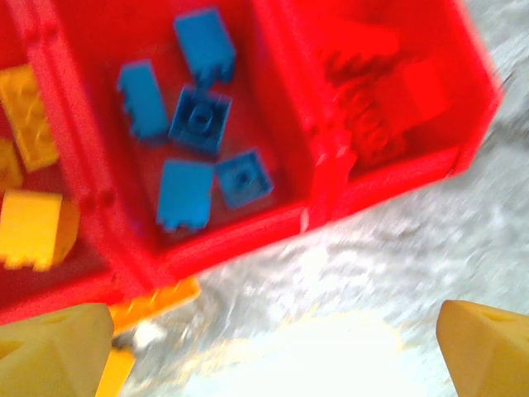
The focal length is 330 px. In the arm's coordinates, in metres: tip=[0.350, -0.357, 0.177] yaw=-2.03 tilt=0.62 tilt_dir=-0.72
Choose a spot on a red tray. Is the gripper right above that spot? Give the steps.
Red tray: pixel (240, 236)
Where the gripper would land: (236, 276)
Error right in the image ≈ -0.002 m
Error up in the image ≈ 0.028 m
Image right, in the arm's axes = (cos(yaw), sin(yaw)) = (cos(-2.03), sin(-2.03)) = (-0.443, -0.896)
Image up, in the arm's axes = (-sin(yaw), cos(yaw)) = (0.896, -0.443)
Move = error right · image right + error up · image up = -0.002 · (-0.443, -0.896) + 0.028 · (0.896, -0.443) = (0.026, -0.011) m
New position = tip + move = (0.350, -0.357) + (0.026, -0.011) = (0.376, -0.368) m
Distance to move = √(0.026² + (-0.011)²) = 0.028 m
Lined up (within 0.02 m)? 0.028 ≥ 0.02, so no
